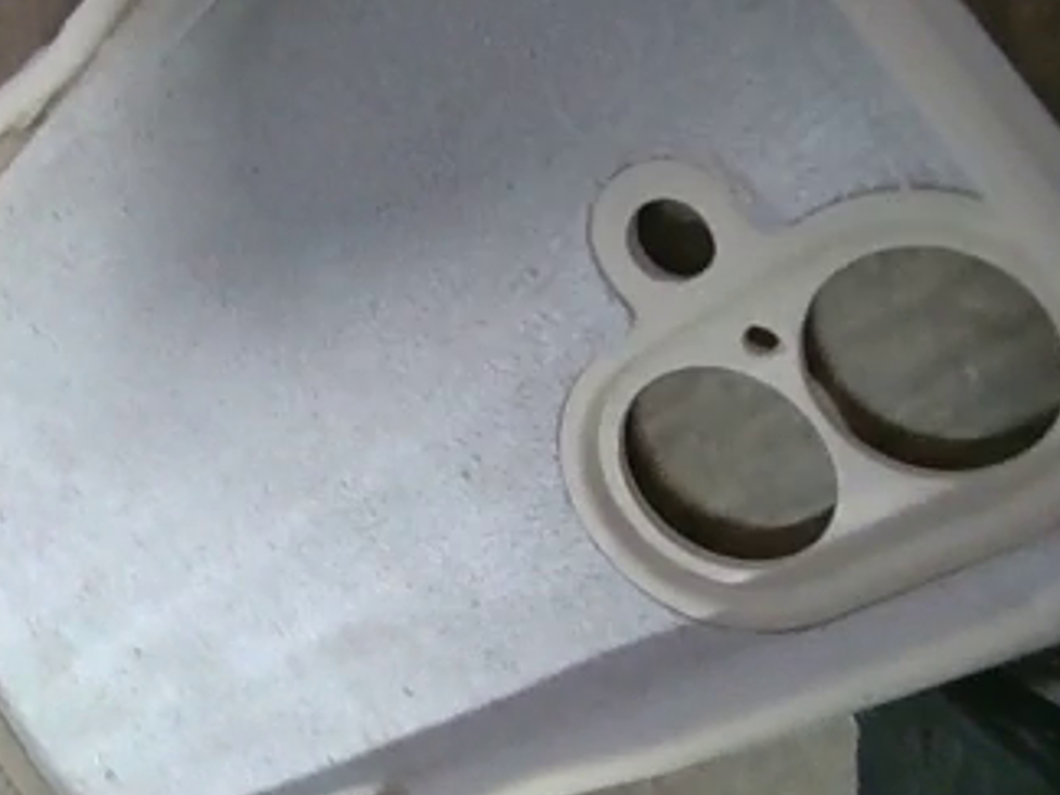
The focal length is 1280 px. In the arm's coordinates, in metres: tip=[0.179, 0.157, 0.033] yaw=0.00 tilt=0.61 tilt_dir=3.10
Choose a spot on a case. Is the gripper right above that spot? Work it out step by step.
Case: pixel (312, 420)
Going straight down, the gripper lands at: (532, 569)
Error right in the image ~ -0.024 m
Error up in the image ~ 0.007 m
Image right, in the arm's axes = (cos(yaw), sin(yaw)) = (cos(0.00), sin(0.00)) = (1.000, 0.000)
Image up, in the arm's axes = (-sin(yaw), cos(yaw)) = (0.000, 1.000)
Move = error right * image right + error up * image up = -0.024 * (1.000, 0.000) + 0.007 * (0.000, 1.000) = (-0.024, 0.007) m
New position = tip + move = (0.179, 0.157) + (-0.024, 0.007) = (0.155, 0.164) m
Distance to move = sqrt((-0.024)**2 + 0.007**2) = 0.025 m
Lined up (within 0.02 m)? 0.025 >= 0.02, so no
